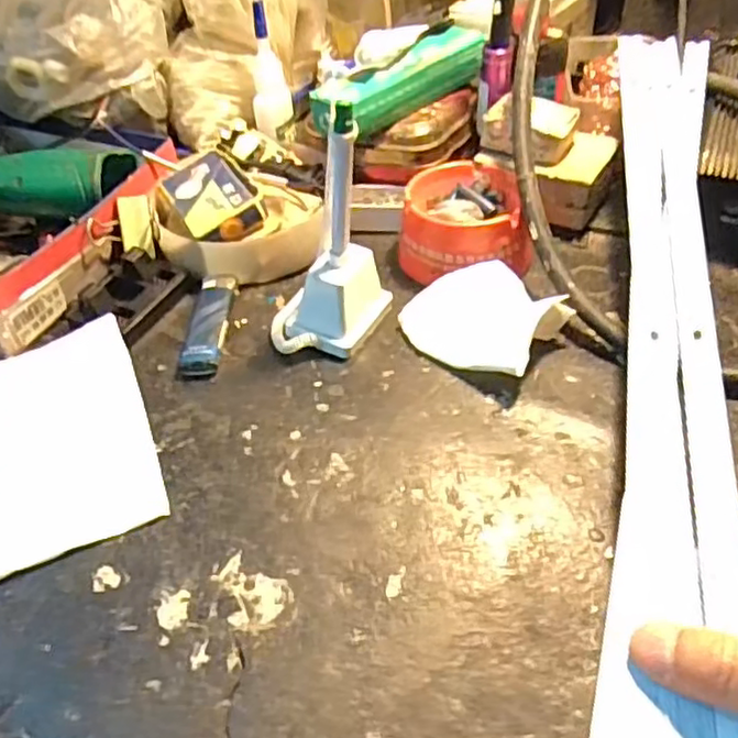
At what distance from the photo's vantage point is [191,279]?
18.15 inches

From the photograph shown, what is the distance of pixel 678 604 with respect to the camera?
0.841 ft

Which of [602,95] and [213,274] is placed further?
[602,95]

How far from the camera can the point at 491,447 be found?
0.365 m

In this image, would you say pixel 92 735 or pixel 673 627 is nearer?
pixel 673 627

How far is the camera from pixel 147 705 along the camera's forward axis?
27.9 cm

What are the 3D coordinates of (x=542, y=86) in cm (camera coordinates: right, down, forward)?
(12.9, -20.9, 53.0)

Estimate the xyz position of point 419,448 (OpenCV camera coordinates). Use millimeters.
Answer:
(26, 40, 366)

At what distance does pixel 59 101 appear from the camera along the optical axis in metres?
0.506

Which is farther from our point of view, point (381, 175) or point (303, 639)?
point (381, 175)

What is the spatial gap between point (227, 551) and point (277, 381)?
0.110m

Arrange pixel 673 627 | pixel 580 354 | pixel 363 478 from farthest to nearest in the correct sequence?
pixel 580 354 → pixel 363 478 → pixel 673 627

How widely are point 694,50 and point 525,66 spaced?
166mm

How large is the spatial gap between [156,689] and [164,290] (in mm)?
249

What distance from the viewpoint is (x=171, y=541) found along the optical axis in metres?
0.332

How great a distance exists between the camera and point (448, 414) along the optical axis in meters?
0.382

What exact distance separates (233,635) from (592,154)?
15.25 inches

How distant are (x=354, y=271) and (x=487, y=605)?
0.650ft

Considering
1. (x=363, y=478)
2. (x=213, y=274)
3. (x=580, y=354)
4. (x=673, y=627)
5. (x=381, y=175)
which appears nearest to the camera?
(x=673, y=627)

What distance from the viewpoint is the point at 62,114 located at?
1.695ft

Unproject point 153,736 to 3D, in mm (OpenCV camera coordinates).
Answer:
(-82, 139, 271)

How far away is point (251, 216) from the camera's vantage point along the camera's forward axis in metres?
0.453
